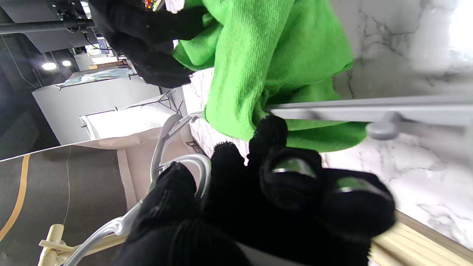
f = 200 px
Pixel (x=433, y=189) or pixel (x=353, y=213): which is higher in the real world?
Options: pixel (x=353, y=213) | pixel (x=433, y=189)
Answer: pixel (x=353, y=213)
